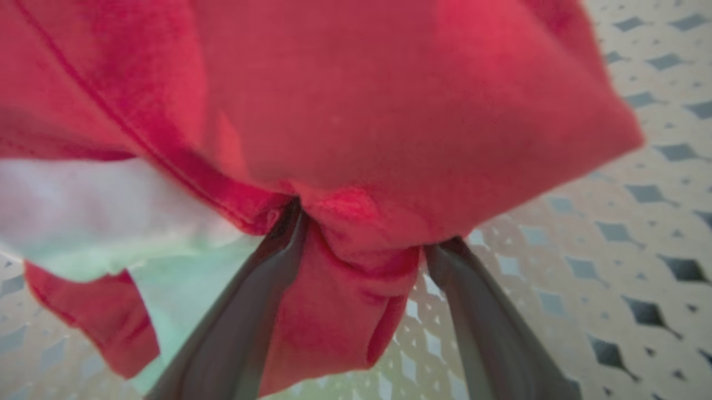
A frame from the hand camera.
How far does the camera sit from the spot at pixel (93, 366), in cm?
17.9 cm
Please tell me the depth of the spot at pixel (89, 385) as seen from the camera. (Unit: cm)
18.0 cm
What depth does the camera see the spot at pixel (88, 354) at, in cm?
17.5 cm
